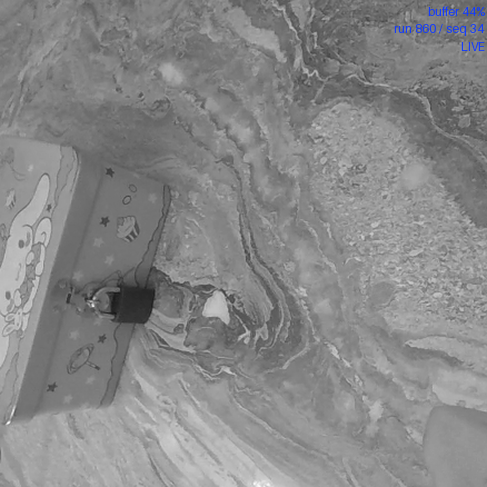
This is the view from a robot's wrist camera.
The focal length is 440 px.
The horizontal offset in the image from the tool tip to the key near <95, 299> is 7 cm to the left.
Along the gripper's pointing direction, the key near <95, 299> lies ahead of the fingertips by 17 cm.
